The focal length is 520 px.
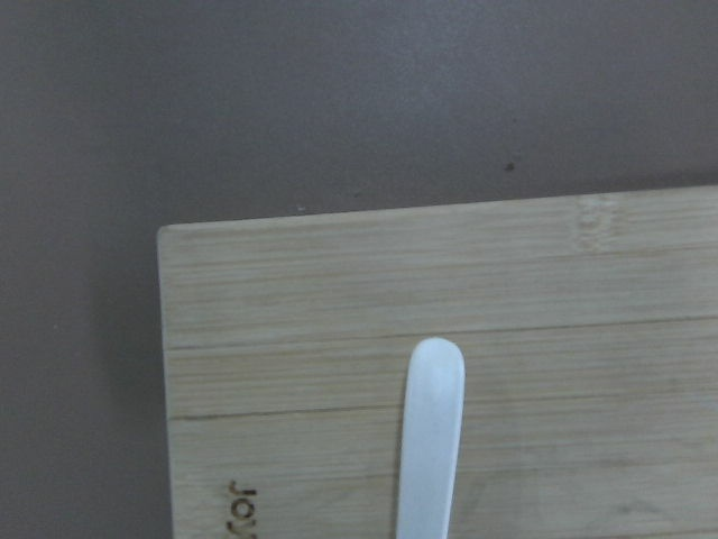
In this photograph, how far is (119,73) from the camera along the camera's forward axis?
19.0 cm

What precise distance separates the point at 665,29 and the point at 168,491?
241 mm

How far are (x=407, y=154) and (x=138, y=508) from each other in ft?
0.524

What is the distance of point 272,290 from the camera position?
170 millimetres

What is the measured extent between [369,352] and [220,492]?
0.219ft

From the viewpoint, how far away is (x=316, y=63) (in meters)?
0.188

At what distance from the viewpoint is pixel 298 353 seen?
0.169 metres

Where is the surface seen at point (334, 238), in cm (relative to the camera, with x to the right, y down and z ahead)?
(-0.8, -1.0, 17.0)

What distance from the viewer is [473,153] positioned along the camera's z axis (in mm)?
185

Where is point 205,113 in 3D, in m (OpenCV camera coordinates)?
(-0.056, -0.056, 0.189)

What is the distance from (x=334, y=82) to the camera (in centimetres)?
18.8

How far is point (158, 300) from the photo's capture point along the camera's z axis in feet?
0.616

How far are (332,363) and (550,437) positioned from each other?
0.240 feet

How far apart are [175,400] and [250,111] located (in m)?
0.104

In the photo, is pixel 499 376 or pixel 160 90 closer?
pixel 499 376

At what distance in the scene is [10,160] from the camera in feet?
0.626

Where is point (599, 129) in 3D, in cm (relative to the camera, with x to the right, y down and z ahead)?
(8.5, -4.9, 18.3)

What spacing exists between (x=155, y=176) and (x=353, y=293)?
8.6 centimetres

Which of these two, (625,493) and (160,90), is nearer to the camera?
(625,493)

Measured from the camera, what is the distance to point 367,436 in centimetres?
16.7

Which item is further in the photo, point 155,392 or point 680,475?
point 155,392
